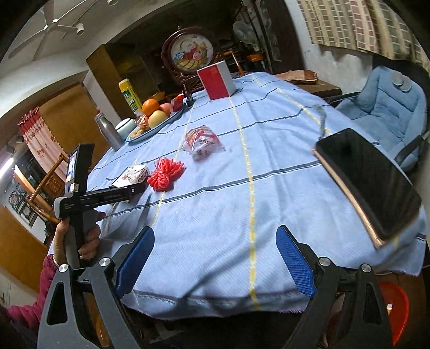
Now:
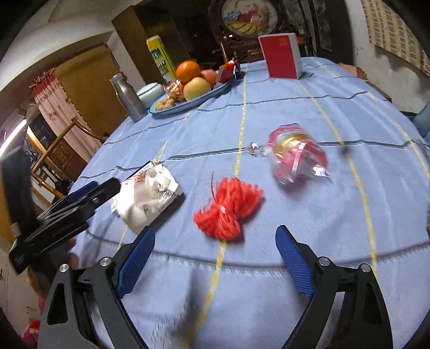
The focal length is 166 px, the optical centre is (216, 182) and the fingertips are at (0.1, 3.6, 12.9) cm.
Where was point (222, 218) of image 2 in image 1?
[159, 175]
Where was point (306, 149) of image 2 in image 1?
[200, 135]
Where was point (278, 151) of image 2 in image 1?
[188, 140]
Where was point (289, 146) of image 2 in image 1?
[192, 136]
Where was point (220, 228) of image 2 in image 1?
[159, 181]
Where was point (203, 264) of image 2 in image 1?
[153, 204]
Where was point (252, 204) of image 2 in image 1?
[176, 169]
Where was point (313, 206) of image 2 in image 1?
[211, 163]
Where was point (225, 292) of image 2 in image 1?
[163, 213]
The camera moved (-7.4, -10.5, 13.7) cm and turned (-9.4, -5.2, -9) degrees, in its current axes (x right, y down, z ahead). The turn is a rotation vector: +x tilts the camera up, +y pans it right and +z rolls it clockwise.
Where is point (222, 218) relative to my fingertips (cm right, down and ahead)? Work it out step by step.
Match in image 1: (159, 175)
Lens distortion: small
Without the rotation = (159, 175) rotated by (9.4, 5.2, 9) degrees = (178, 140)
Parallax in y = 140 - 218 = -78 px
Pixels from centre = 140 - 182 = -42 px
Depth = (focal length * move down - pixels from centre * move ahead) / parallax = (166 * (-10.5) - (-42) * 13.7) / (-78) = (-1743 - (-575.4)) / (-78) = -1167.6 / (-78) = 15.0 cm
Right of the camera = (x - centre x) * depth / focal length = (222 - 216) * 15.0 / 166 = 0.5 cm
Down from the camera = (y - centre y) * depth / focal length = (218 - 182) * 15.0 / 166 = 3.3 cm
Offset = (right, down, depth) - fingertips = (0.5, 3.3, 15.0) - (0.1, 3.6, 12.9) = (0.4, -0.3, 2.1) cm
Would the fingertips close on that exact spot? no
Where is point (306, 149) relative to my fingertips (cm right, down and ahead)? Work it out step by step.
Match in image 1: (200, 135)
Lens distortion: too large to triangulate
Depth by eye ≈ 14.2 cm
Right of the camera ≈ 8.8 cm
Down from the camera ≈ -3.3 cm
Offset = (right, down, depth) - fingertips = (8.8, -3.3, 14.2) - (0.1, 3.6, 12.9) = (8.7, -6.9, 1.3) cm
Would the fingertips close on that exact spot? no
